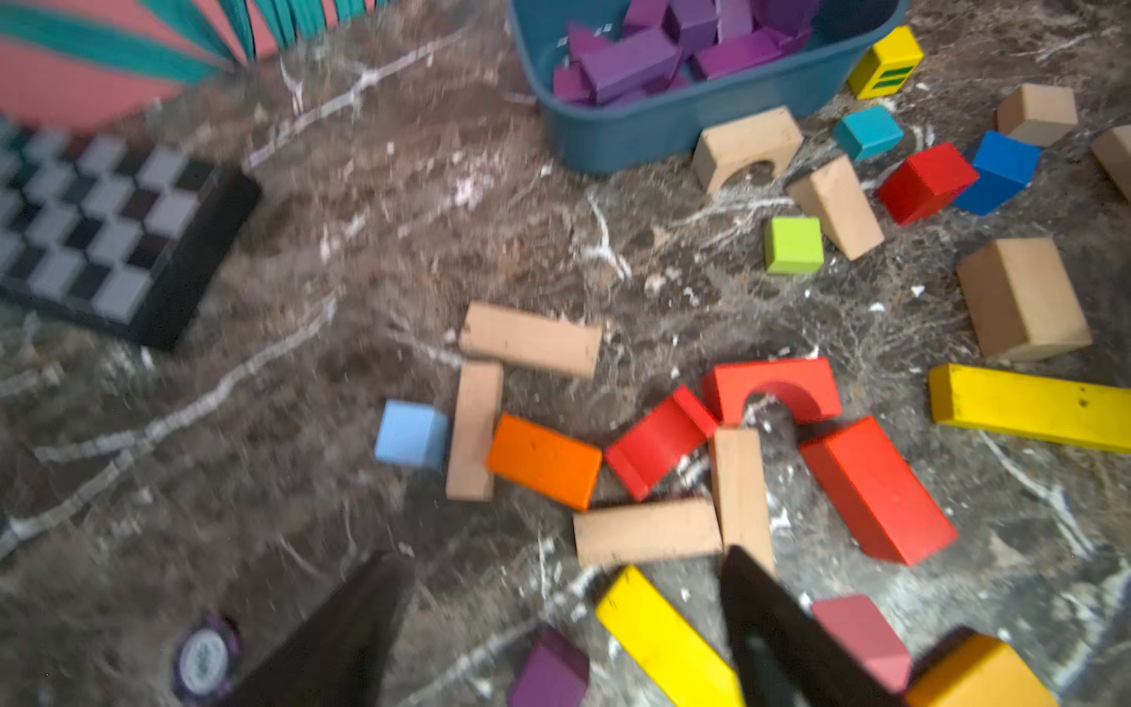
Q1. With x set to the blue cube located at x=1003, y=158's center column, would img[:, :x] contain the purple brick located at x=642, y=57's center?
A1. yes

Q2. Hooking the blue cube located at x=1003, y=158 and towing it rightward across the picture would take it which way, away from the centre or toward the centre?
A2. away from the centre

Q3. From the camera's view, which side of the yellow cube located at x=893, y=57 should I push, left or right, to slide it away from the yellow bar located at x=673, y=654?
A3. left

Q4. Suppose a light puff of air blows the yellow cube located at x=893, y=57 slightly toward the camera's right. Do the yellow cube located at x=893, y=57 and the purple brick located at x=642, y=57 end up further apart or closer together?
A4. further apart

